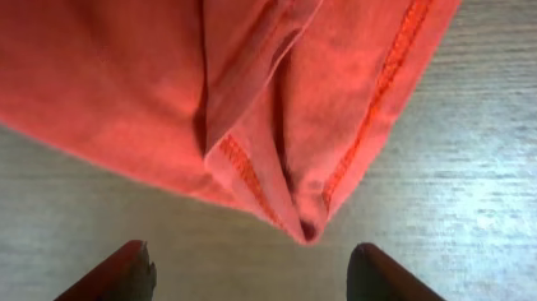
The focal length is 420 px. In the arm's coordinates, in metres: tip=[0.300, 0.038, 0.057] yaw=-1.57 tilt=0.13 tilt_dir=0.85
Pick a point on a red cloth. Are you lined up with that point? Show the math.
Red cloth: pixel (189, 27)
Going straight down, the gripper lands at: (264, 157)
Gap right in the picture ≈ -0.026 m
Gap up in the picture ≈ 0.044 m
Picture right, in the arm's axes = (cos(yaw), sin(yaw)) = (cos(-1.57), sin(-1.57)) = (0.001, -1.000)
Picture up, in the arm's axes = (-sin(yaw), cos(yaw)) = (1.000, 0.001)
Move = gap right × picture right + gap up × picture up = -0.026 × (0.001, -1.000) + 0.044 × (1.000, 0.001) = (0.044, 0.026) m
New position = tip + move = (0.300, 0.038) + (0.044, 0.026) = (0.344, 0.064) m
Length of the move = √(0.044² + 0.026²) = 0.051 m
Lined up (within 0.02 m)? 0.051 ≥ 0.02, so no
